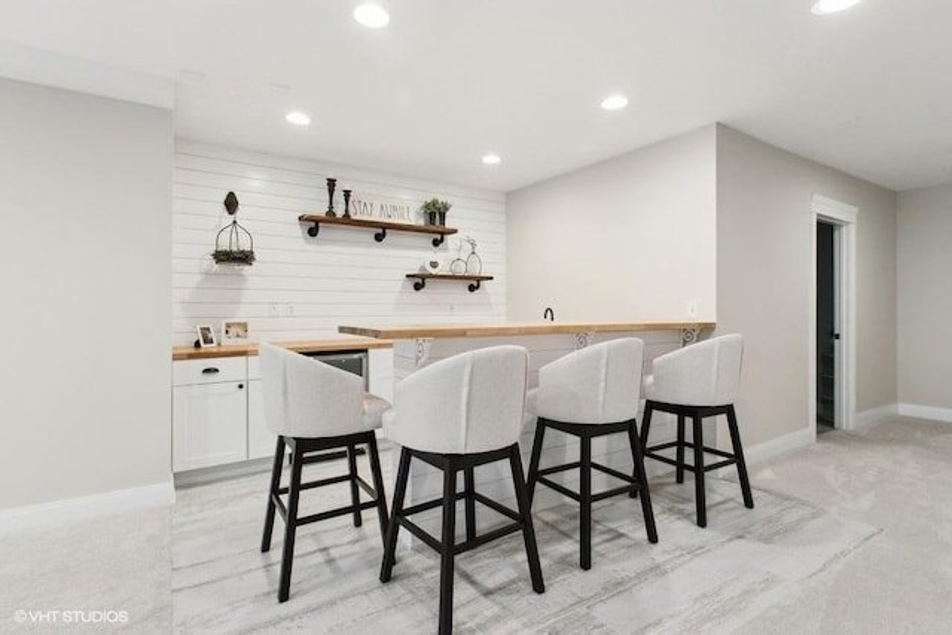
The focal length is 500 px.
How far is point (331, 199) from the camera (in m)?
4.32
